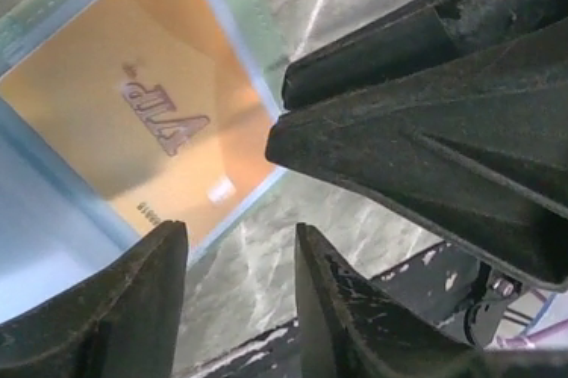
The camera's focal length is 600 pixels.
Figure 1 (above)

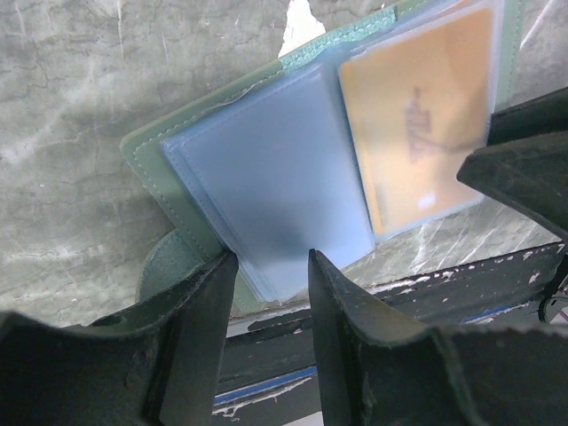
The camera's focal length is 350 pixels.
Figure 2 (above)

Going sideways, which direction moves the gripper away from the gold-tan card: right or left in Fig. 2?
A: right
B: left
B: left
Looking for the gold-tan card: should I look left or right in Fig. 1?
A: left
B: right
A: left
